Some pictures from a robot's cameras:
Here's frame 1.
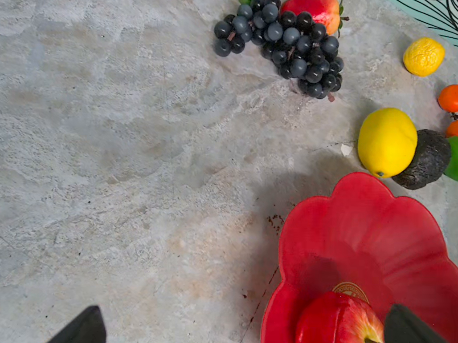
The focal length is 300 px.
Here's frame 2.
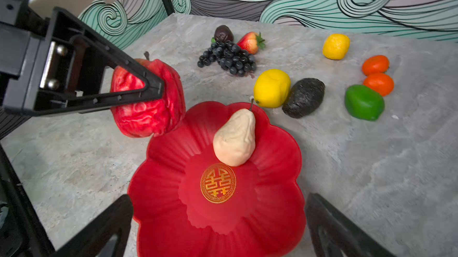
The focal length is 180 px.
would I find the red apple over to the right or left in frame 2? Left
